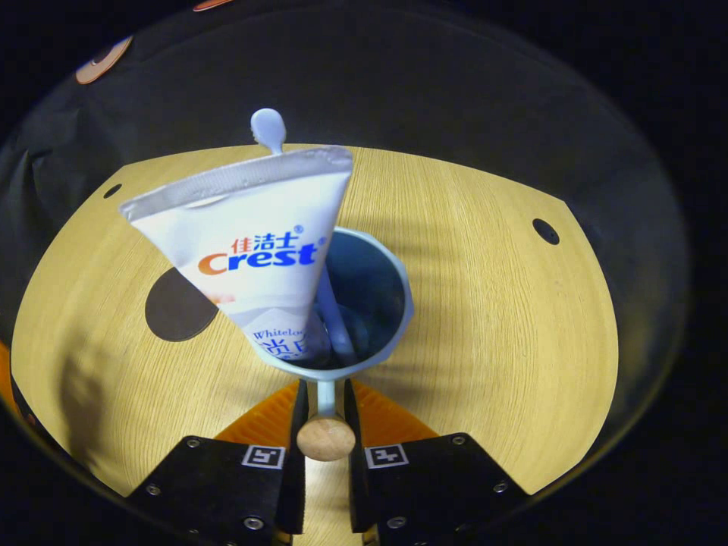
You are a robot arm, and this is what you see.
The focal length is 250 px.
Any idea how far the surface at <494, 287> is from the tabletop at pixel <502, 318>?
[A] 2.5 cm
[B] 4.0 cm
[B] 4.0 cm
Any idea how far the surface at <362, 462> is from the surface at <356, 304>?
[A] 12.8 cm
[B] 19.3 cm
[A] 12.8 cm
Any idea how far the surface at <287, 268> is from the surface at <318, 340>?
[A] 9.0 cm
[B] 2.8 cm
[C] 4.2 cm
[D] 6.1 cm
[D] 6.1 cm
Any idea how far the surface at <455, 215> is from the surface at <183, 409>?
[A] 18.9 cm
[B] 38.6 cm
[B] 38.6 cm
In this picture, how far from the camera is the tabletop at pixel <502, 318>?
[A] 22.1 cm
[B] 46.0 cm
[A] 22.1 cm
Let me know the depth of the surface at <287, 268>.
[A] 6.4 cm
[B] 9.6 cm
[A] 6.4 cm
